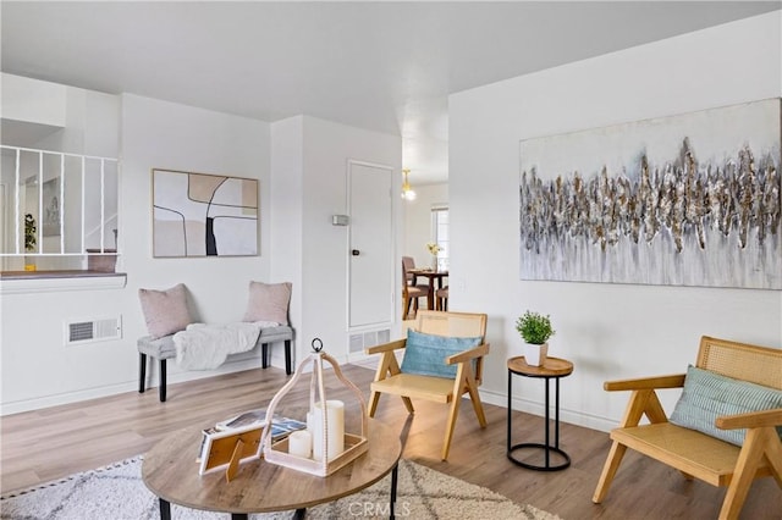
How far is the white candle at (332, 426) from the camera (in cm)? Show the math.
Edge pixels: (329, 399), (329, 460)
True span ≈ 21.9 cm
Span in the image = 460 - 399 = 61 px
Focal length ≈ 510 px
Depth = focal length · true span / span in the image = 510 · 21.9 / 61 = 183.1 cm
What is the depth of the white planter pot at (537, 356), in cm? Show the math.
Edge pixels: (523, 354), (547, 354)
True span ≈ 13.6 cm
Span in the image = 547 - 523 = 24 px
Depth = focal length · true span / span in the image = 510 · 13.6 / 24 = 289.0 cm
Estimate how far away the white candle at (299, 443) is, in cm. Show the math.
Edge pixels: (300, 430), (300, 458)
True span ≈ 10.2 cm
Span in the image = 458 - 430 = 28 px
Depth = focal length · true span / span in the image = 510 · 10.2 / 28 = 185.8 cm
